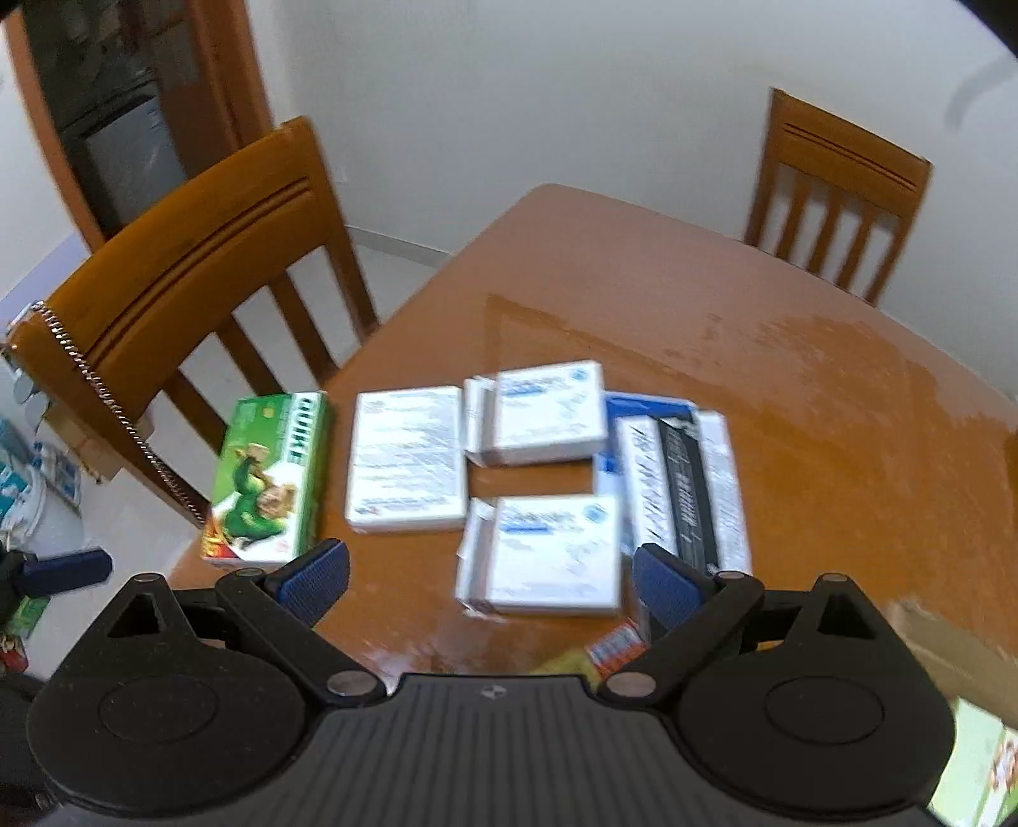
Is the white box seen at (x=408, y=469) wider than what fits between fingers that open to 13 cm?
no

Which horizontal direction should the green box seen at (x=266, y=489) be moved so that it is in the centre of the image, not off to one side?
right

